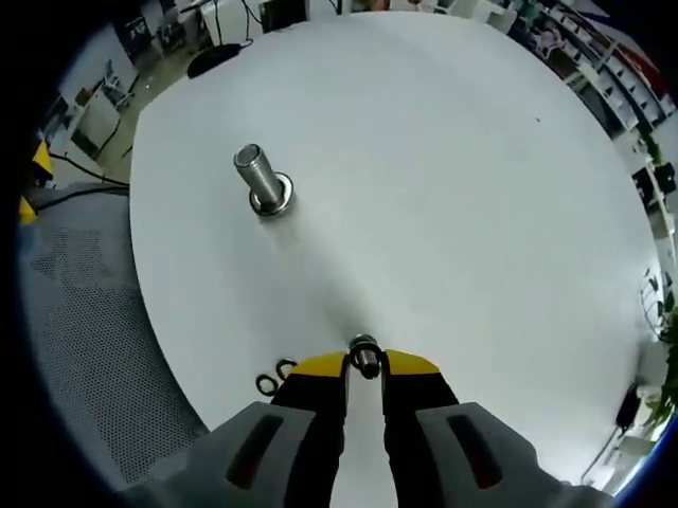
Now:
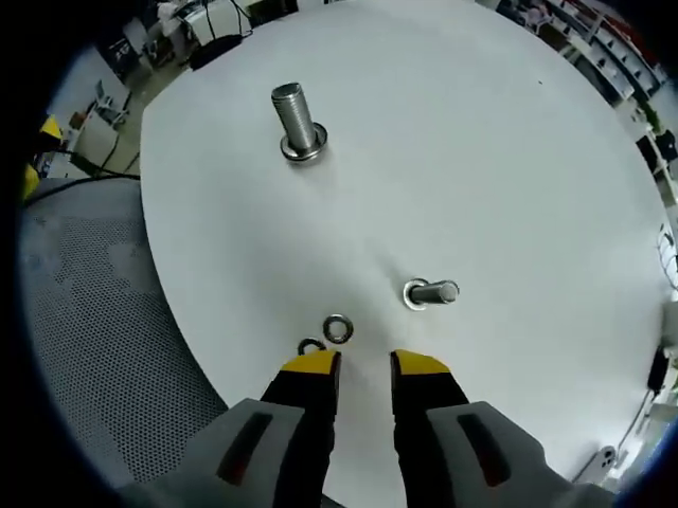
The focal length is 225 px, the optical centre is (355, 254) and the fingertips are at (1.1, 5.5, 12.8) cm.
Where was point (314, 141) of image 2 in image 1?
[279, 196]
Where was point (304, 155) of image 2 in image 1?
[271, 209]
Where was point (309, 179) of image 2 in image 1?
[276, 231]
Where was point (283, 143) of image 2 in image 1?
[251, 196]
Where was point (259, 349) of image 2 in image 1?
[232, 369]
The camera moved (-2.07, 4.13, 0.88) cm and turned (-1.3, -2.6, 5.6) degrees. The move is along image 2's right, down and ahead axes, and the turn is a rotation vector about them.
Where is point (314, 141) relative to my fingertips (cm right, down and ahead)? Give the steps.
Same point in image 1: (279, 196)
Lens distortion: too large to triangulate
Depth ≈ 14.4 cm
Right of the camera ≈ -3.0 cm
Down from the camera ≈ -8.1 cm
Offset = (right, down, depth) - fingertips = (-3.0, -8.1, 14.4) - (1.1, 5.5, 12.8) = (-4.1, -13.6, 1.6) cm
Would the fingertips close on that exact spot? no
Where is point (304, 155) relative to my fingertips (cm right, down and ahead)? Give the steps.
Same point in image 1: (271, 209)
Lens distortion: too large to triangulate
Depth ≈ 14.6 cm
Right of the camera ≈ -3.6 cm
Down from the camera ≈ -7.1 cm
Offset = (right, down, depth) - fingertips = (-3.6, -7.1, 14.6) - (1.1, 5.5, 12.8) = (-4.7, -12.6, 1.8) cm
Would the fingertips close on that exact spot? no
